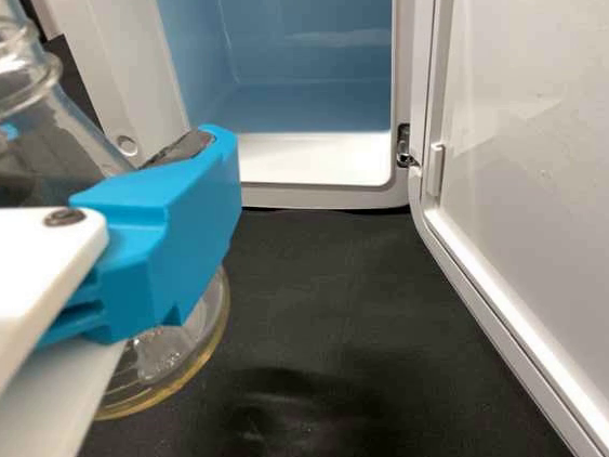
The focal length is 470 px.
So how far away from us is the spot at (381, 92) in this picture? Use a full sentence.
The distance between the lens and the spot at (381, 92) is 50.3 centimeters.
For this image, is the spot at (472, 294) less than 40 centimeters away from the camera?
Yep.
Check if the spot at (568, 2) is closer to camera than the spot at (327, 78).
Yep.
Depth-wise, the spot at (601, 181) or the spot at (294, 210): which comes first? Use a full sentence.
The spot at (601, 181) and the spot at (294, 210) differ in depth, and the closer of them is the spot at (601, 181).
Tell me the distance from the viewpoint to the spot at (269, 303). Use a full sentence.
The distance between the lens and the spot at (269, 303) is 32.3 centimeters.
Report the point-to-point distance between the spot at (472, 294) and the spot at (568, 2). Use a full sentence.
In the real scene, the spot at (472, 294) and the spot at (568, 2) are separated by 16.2 centimeters, point to point.
